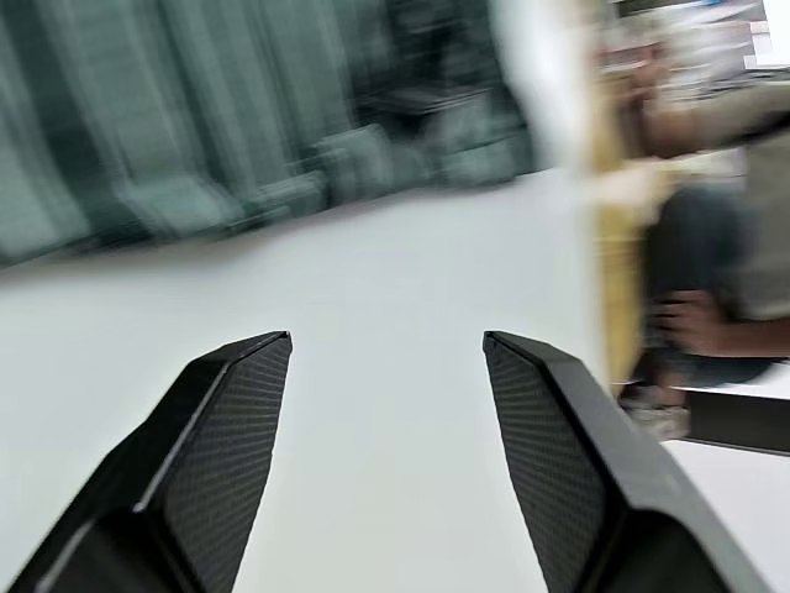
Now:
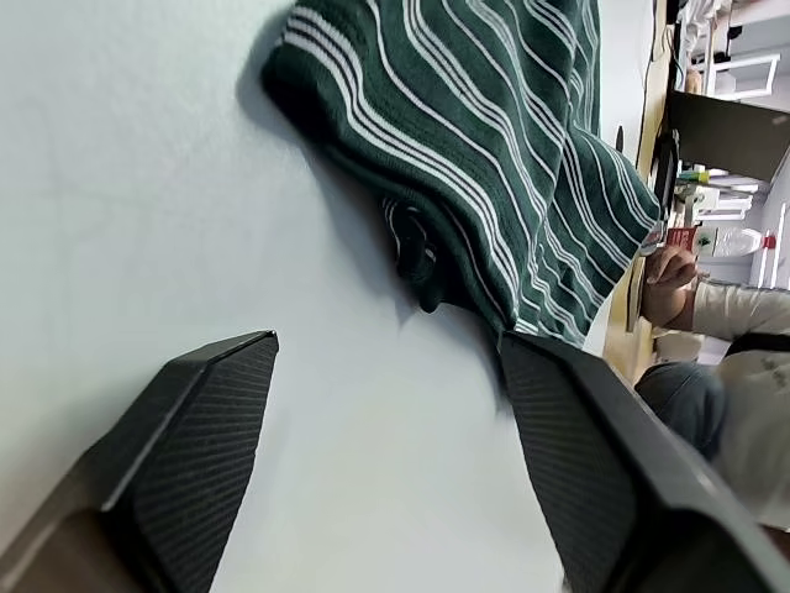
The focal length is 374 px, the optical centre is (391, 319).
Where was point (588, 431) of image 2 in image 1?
on the gripper
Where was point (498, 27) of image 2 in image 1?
out of view
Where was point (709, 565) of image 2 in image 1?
on the gripper
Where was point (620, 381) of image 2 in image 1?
on the gripper
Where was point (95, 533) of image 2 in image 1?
on the gripper
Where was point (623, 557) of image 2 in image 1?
on the gripper
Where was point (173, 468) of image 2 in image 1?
on the gripper
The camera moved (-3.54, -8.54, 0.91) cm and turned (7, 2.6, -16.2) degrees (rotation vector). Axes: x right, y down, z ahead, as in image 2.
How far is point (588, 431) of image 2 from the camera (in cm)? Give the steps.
In image 1: it moves with the camera, so can't triangulate
Estimated depth ≈ 6.1 cm
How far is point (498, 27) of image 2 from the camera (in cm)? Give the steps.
In image 1: out of view, so can't triangulate
Estimated depth ≈ 13.4 cm
